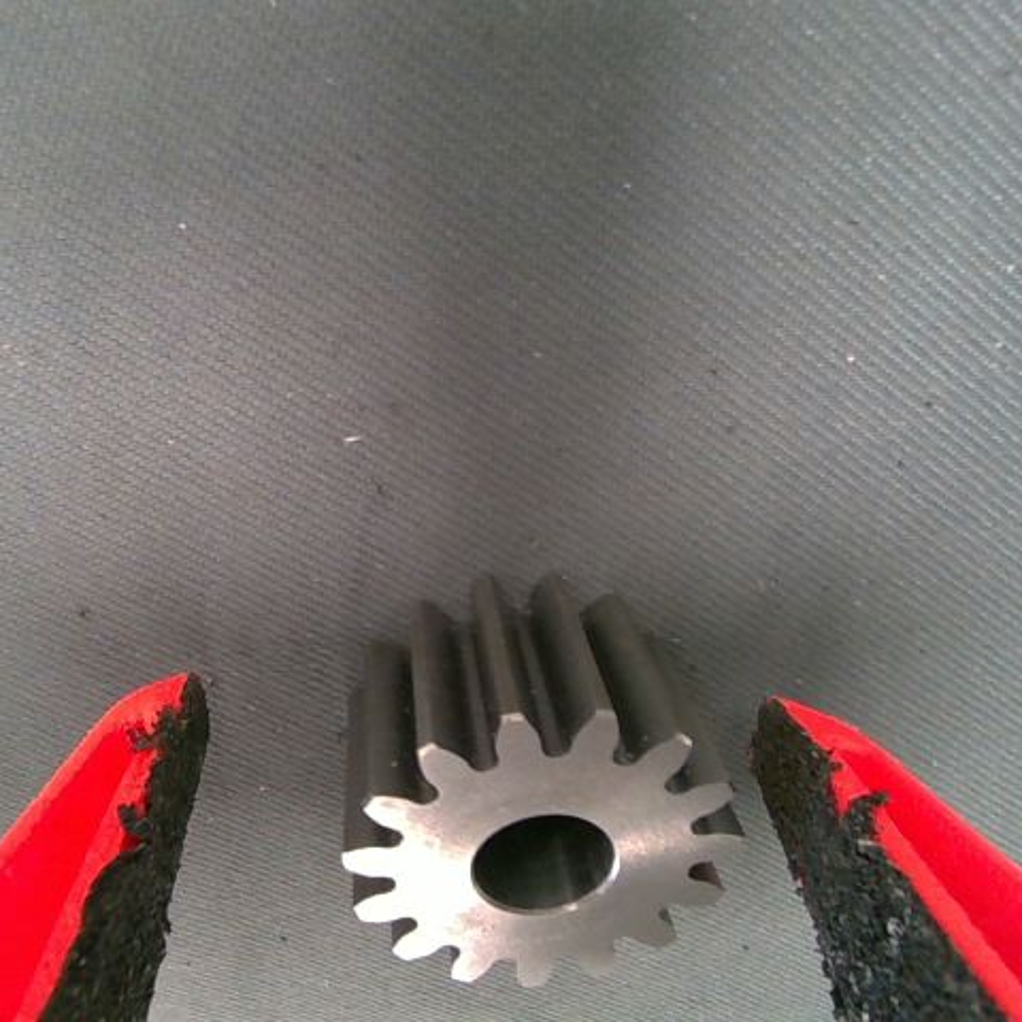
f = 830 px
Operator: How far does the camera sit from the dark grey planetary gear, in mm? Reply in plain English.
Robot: The range from the camera to the dark grey planetary gear is 80 millimeters.
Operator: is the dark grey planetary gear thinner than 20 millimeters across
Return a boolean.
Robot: False
